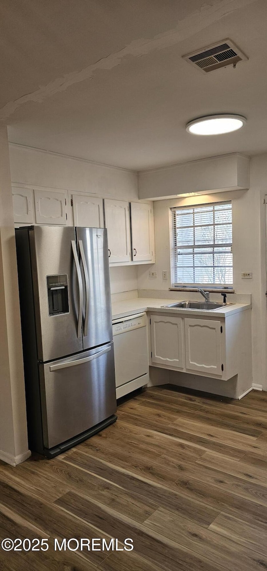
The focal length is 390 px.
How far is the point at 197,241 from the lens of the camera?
14.9 feet

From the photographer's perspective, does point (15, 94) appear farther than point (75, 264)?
No

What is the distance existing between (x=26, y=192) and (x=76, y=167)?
28.1 inches

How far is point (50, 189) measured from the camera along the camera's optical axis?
347cm

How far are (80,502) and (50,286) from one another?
144 cm

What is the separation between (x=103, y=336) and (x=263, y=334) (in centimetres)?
177

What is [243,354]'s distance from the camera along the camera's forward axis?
4016 millimetres

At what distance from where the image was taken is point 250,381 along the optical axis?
417cm

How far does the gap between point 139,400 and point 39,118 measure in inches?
110

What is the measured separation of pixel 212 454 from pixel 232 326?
129 centimetres

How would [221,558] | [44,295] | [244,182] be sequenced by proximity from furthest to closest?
[244,182] → [44,295] → [221,558]

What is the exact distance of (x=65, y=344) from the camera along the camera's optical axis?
299 cm

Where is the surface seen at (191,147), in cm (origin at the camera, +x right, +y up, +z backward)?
(52, 125, -354)

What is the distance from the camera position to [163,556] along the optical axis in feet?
6.42

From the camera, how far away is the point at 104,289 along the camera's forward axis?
3.37m

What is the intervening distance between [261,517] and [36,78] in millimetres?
2683

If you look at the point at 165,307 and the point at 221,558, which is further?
the point at 165,307

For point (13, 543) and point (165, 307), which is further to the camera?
point (165, 307)

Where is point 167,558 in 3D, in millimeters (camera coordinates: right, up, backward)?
(168, -1352, -1940)

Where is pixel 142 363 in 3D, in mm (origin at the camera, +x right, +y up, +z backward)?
(91, -829, -4152)

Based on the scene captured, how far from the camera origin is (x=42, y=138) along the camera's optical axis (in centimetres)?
308

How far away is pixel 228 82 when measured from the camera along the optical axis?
2.18 metres

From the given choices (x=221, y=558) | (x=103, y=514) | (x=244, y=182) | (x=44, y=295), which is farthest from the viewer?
(x=244, y=182)
